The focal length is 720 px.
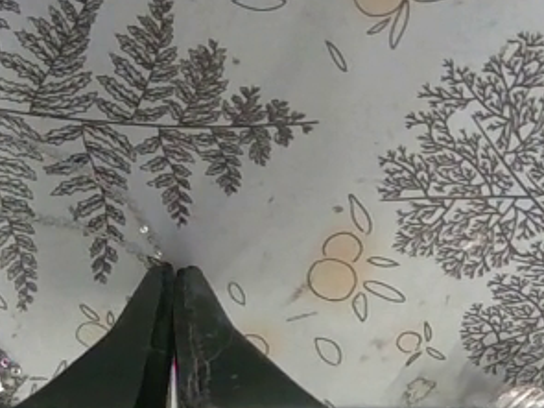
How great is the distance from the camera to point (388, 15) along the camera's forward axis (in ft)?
0.45

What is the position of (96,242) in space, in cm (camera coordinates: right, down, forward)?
(-3.6, 0.8, 14.5)

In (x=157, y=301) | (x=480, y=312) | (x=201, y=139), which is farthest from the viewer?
(x=480, y=312)

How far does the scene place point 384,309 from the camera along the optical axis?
16.1 cm

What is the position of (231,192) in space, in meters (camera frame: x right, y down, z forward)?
(-0.008, -0.002, 0.145)

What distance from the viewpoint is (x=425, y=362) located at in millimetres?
168

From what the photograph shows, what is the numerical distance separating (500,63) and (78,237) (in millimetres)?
89

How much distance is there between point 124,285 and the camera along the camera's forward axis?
0.490 feet

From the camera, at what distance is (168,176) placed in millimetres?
141

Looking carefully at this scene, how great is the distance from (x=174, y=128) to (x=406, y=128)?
0.149 ft

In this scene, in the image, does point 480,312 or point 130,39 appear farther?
point 480,312

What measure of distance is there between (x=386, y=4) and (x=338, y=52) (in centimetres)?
1.2

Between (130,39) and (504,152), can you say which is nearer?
(130,39)

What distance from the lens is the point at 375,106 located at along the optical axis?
0.468ft

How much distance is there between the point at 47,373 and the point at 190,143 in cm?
6.2

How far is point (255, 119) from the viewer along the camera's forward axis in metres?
0.14

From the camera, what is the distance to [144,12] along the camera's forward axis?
0.13 m

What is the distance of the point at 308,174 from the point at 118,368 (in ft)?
0.22

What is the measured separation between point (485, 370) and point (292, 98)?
0.261ft

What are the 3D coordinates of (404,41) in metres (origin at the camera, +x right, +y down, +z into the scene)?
(0.024, -0.030, 0.138)

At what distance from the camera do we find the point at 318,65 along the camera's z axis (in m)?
0.14

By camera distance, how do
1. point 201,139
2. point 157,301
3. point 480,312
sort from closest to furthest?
point 157,301, point 201,139, point 480,312

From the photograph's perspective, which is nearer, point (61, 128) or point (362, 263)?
point (61, 128)
